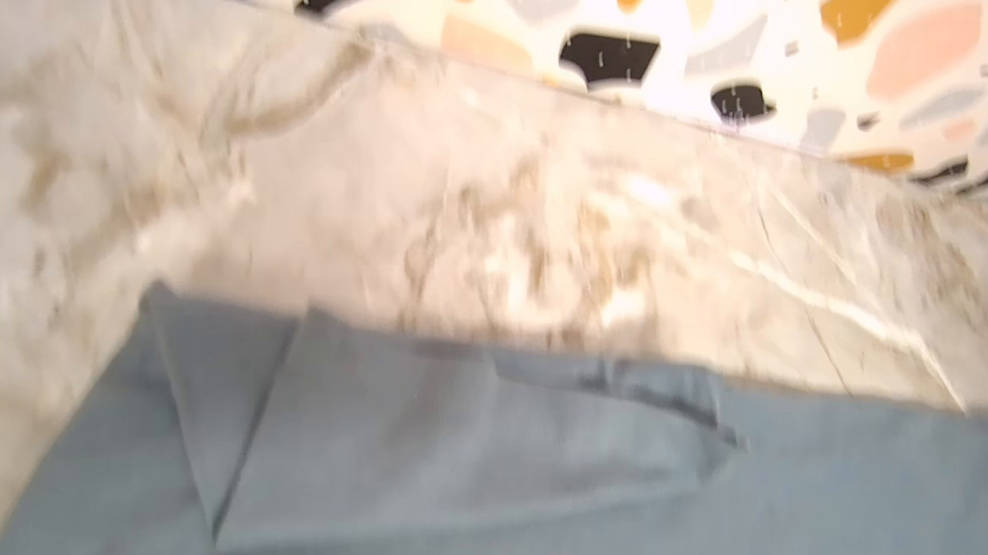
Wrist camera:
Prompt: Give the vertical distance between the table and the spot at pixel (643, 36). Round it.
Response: 2 centimeters

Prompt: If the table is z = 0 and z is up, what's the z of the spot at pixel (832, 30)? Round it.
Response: 5 centimeters

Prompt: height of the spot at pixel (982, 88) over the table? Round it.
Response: 5 centimeters

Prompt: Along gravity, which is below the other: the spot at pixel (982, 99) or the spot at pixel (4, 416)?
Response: the spot at pixel (4, 416)

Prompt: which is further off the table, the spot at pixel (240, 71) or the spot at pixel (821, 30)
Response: the spot at pixel (821, 30)

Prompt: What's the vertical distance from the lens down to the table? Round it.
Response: 20 centimeters

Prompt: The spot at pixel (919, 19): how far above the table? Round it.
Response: 7 centimeters

